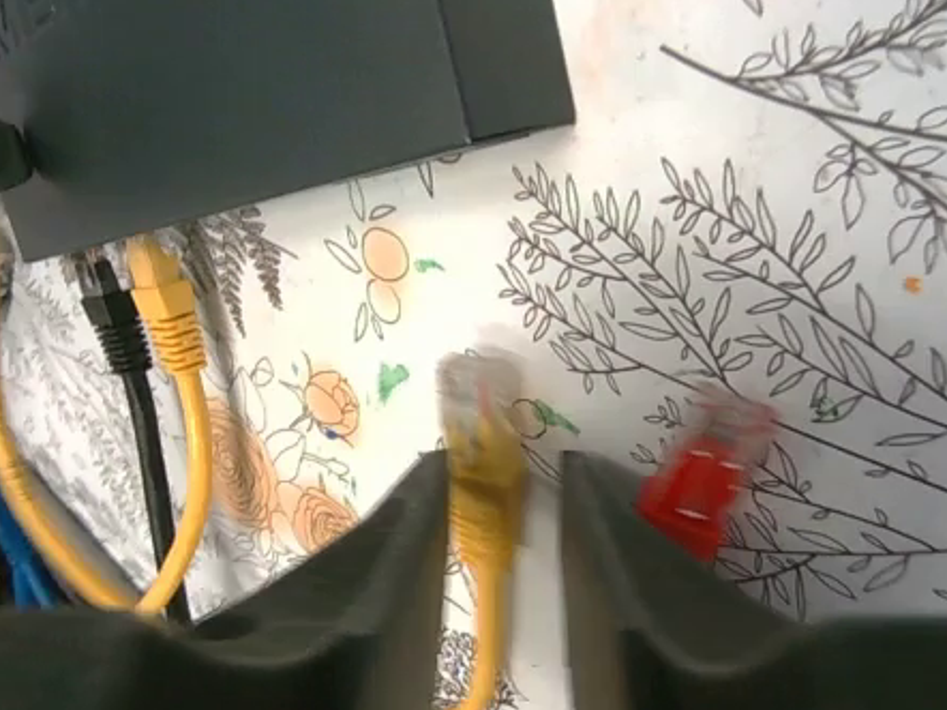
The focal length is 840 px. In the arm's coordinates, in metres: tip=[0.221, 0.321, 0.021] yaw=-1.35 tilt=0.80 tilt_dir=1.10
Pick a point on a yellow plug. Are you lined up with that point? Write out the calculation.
Yellow plug: pixel (480, 449)
Where the gripper would land if lowered straight down: (537, 453)
Offset right in the picture ≈ -0.012 m
Offset up in the picture ≈ -0.002 m
Picture right, in the arm's axes = (cos(yaw), sin(yaw)) = (cos(-1.35), sin(-1.35)) = (0.219, -0.976)
Picture up, in the arm's axes = (-sin(yaw), cos(yaw)) = (0.976, 0.219)
Move = offset right × picture right + offset up × picture up = -0.012 × (0.219, -0.976) + (-0.002) × (0.976, 0.219) = (-0.005, 0.011) m
Target = tip + move = (0.221, 0.321) + (-0.005, 0.011) = (0.216, 0.332) m
Distance to move = √((-0.005)² + 0.011²) = 0.012 m
Lined up (within 0.02 m)? 0.012 < 0.02, so yes
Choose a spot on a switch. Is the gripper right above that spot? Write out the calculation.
Switch: pixel (215, 16)
Where the gripper would land if lowered straight down: (537, 453)
Offset right in the picture ≈ -0.046 m
Offset up in the picture ≈ 0.075 m
Picture right, in the arm's axes = (cos(yaw), sin(yaw)) = (cos(-1.35), sin(-1.35)) = (0.219, -0.976)
Picture up, in the arm's axes = (-sin(yaw), cos(yaw)) = (0.976, 0.219)
Move = offset right × picture right + offset up × picture up = -0.046 × (0.219, -0.976) + 0.075 × (0.976, 0.219) = (0.063, 0.061) m
Target = tip + move = (0.221, 0.321) + (0.063, 0.061) = (0.284, 0.382) m
Distance to move = √(0.063² + 0.061²) = 0.088 m
Lined up (within 0.02 m)? 0.088 ≥ 0.02, so no
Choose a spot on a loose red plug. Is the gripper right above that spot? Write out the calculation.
Loose red plug: pixel (705, 481)
Where the gripper would land if lowered straight down: (537, 453)
Offset right in the picture ≈ 0.036 m
Offset up in the picture ≈ 0.010 m (measured parallel to the ground, though from here the point appears below the landing spot)
Picture right, in the arm's axes = (cos(yaw), sin(yaw)) = (cos(-1.35), sin(-1.35)) = (0.219, -0.976)
Picture up, in the arm's axes = (-sin(yaw), cos(yaw)) = (0.976, 0.219)
Move = offset right × picture right + offset up × picture up = 0.036 × (0.219, -0.976) + 0.010 × (0.976, 0.219) = (0.018, -0.033) m
Target = tip + move = (0.221, 0.321) + (0.018, -0.033) = (0.239, 0.288) m
Distance to move = √(0.018² + (-0.033)²) = 0.038 m
Lined up (within 0.02 m)? 0.038 ≥ 0.02, so no
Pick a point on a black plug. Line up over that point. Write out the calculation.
Black plug: pixel (101, 297)
Where the gripper would land if lowered straight down: (537, 453)
Offset right in the picture ≈ -0.124 m
Offset up in the picture ≈ 0.009 m
Picture right, in the arm's axes = (cos(yaw), sin(yaw)) = (cos(-1.35), sin(-1.35)) = (0.219, -0.976)
Picture up, in the arm's axes = (-sin(yaw), cos(yaw)) = (0.976, 0.219)
Move = offset right × picture right + offset up × picture up = -0.124 × (0.219, -0.976) + 0.009 × (0.976, 0.219) = (-0.018, 0.123) m
Target = tip + move = (0.221, 0.321) + (-0.018, 0.123) = (0.203, 0.444) m
Distance to move = √((-0.018)² + 0.123²) = 0.124 m
Lined up before moving (within 0.02 m)? 0.124 ≥ 0.02, so no
